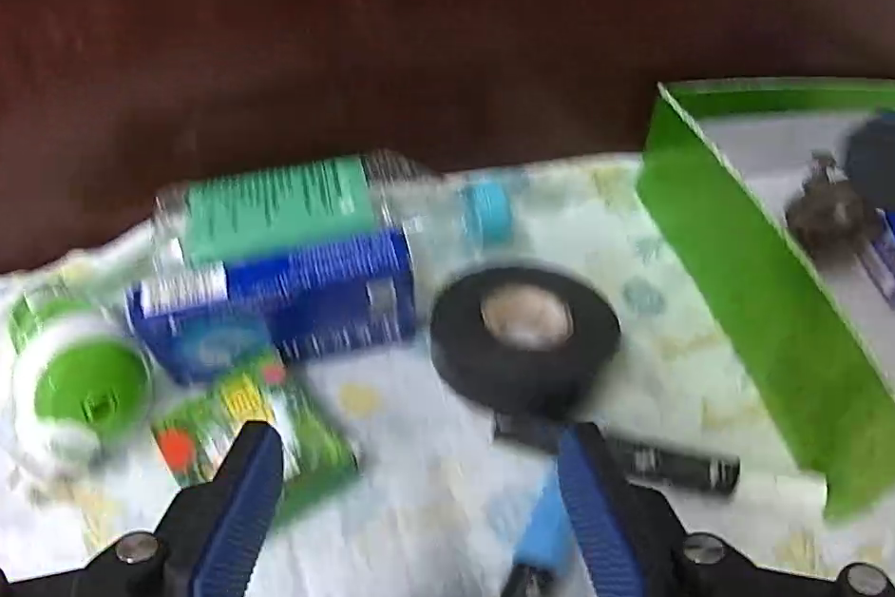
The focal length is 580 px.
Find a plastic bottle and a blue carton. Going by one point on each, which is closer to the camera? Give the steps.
Plastic bottle: at (332, 202), depth ≈ 22.4 cm
Blue carton: at (284, 298), depth ≈ 20.3 cm
Compare the depths: 20.3 < 22.4
Answer: blue carton
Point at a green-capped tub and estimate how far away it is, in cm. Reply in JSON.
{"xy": [80, 393], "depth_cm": 18.5}
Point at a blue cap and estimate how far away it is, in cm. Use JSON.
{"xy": [487, 213], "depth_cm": 24.9}
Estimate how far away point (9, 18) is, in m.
0.18
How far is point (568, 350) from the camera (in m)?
0.21
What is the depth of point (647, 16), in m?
0.24
